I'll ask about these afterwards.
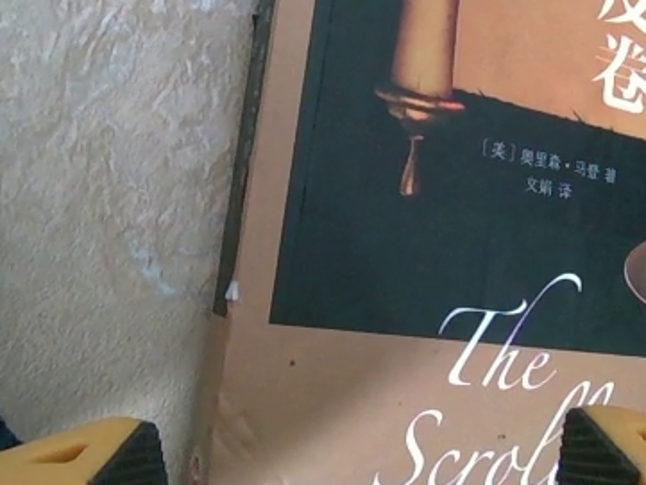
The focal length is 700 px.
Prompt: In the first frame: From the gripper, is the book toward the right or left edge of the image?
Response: right

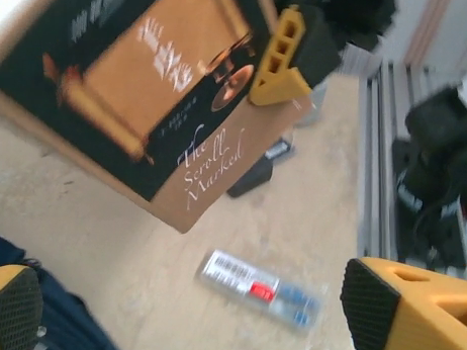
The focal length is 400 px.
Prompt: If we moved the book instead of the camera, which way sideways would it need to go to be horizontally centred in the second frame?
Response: right

